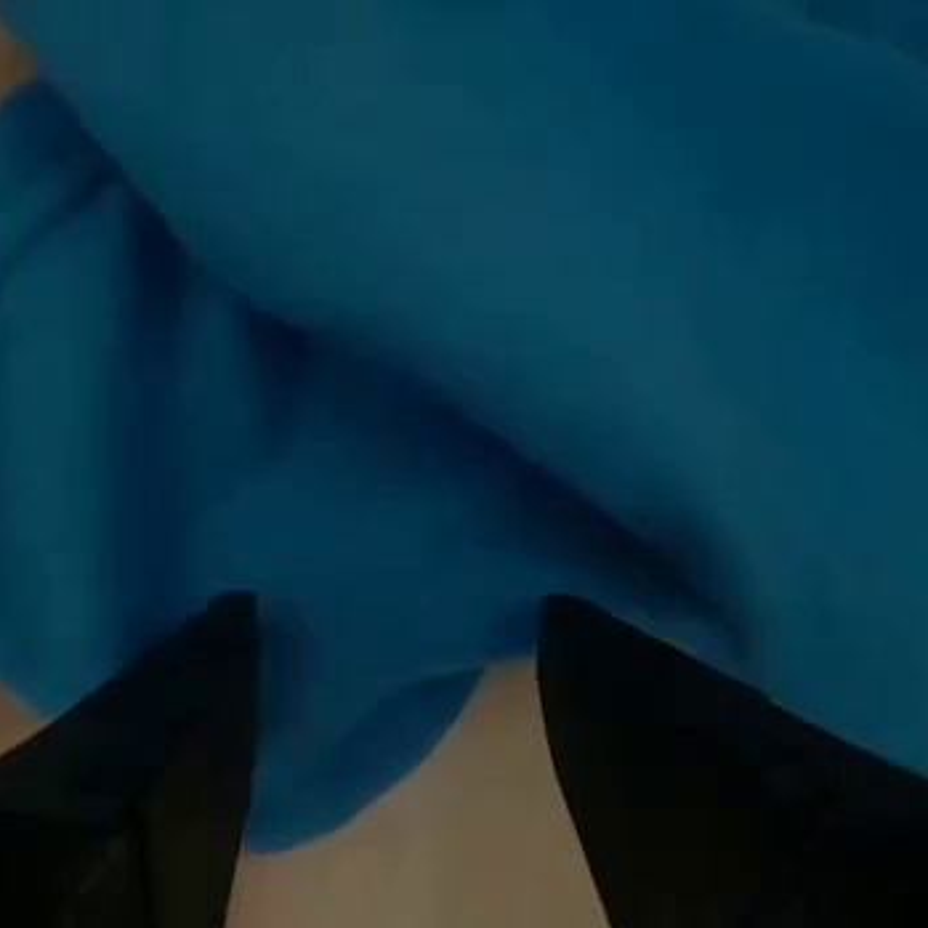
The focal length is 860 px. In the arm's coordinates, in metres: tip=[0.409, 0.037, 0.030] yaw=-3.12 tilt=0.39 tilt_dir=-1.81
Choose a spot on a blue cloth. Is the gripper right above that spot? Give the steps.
Blue cloth: at (408, 315)
Where the gripper would land: (410, 630)
Gap right in the picture ≈ -0.002 m
Gap up in the picture ≈ 0.040 m
Picture right, in the arm's axes = (cos(yaw), sin(yaw)) = (cos(-3.12), sin(-3.12)) = (-1.000, -0.022)
Picture up, in the arm's axes = (-sin(yaw), cos(yaw)) = (0.022, -1.000)
Move = gap right * picture right + gap up * picture up = -0.002 * (-1.000, -0.022) + 0.040 * (0.022, -1.000) = (0.003, -0.040) m
New position = tip + move = (0.409, 0.037) + (0.003, -0.040) = (0.412, -0.003) m
Distance to move = sqrt(0.003^2 + (-0.040)^2) = 0.040 m
Lined up (within 0.02 m)? 0.040 >= 0.02, so no
